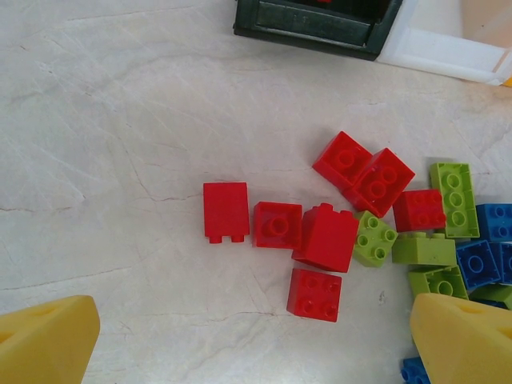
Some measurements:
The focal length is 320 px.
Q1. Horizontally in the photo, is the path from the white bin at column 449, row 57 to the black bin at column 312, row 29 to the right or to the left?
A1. left

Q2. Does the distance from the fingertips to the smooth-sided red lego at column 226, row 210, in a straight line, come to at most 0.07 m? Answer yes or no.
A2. no

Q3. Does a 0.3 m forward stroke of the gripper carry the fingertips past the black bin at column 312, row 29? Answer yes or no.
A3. yes

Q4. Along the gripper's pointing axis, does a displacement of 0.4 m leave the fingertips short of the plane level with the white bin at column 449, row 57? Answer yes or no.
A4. no

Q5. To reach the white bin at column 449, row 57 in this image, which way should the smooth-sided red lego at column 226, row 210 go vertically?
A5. up

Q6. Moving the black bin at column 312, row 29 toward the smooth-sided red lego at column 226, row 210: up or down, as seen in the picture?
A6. down

